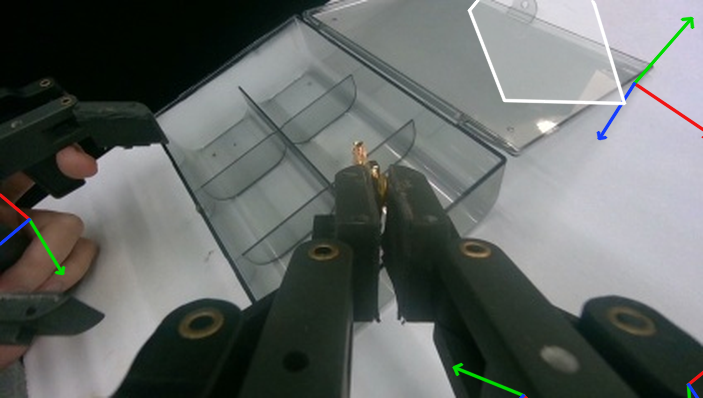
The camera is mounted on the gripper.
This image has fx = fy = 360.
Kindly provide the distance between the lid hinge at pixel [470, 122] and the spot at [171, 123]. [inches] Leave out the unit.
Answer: 9.3
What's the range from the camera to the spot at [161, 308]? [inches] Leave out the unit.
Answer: 8.4
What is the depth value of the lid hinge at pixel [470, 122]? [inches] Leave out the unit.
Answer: 6.7
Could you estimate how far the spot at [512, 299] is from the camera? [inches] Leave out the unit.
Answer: 2.3
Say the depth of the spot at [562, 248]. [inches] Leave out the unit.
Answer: 6.8
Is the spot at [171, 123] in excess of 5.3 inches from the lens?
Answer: yes
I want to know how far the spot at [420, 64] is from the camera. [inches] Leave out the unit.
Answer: 10.1
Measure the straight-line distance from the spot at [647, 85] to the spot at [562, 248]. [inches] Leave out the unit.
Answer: 4.5
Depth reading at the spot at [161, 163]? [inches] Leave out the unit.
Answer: 10.9
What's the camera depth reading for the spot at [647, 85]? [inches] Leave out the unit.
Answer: 8.0
